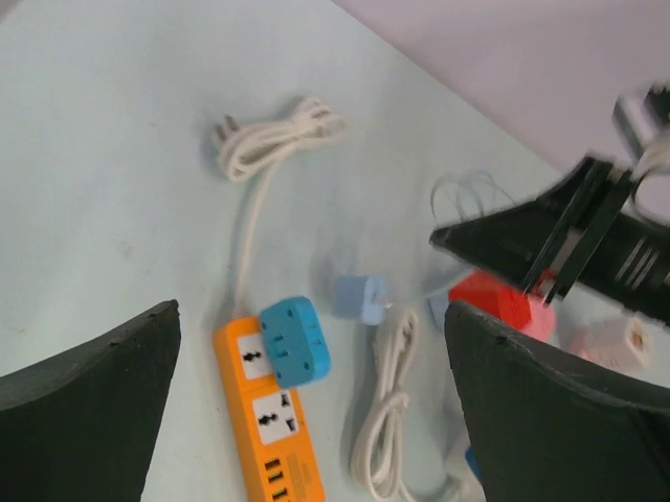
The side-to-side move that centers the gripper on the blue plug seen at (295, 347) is 13 millimeters to the left.
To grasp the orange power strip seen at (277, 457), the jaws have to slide left.
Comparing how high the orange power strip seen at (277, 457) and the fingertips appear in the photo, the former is lower.
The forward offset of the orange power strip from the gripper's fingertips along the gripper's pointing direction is 18 millimeters.
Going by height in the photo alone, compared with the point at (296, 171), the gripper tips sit lower.
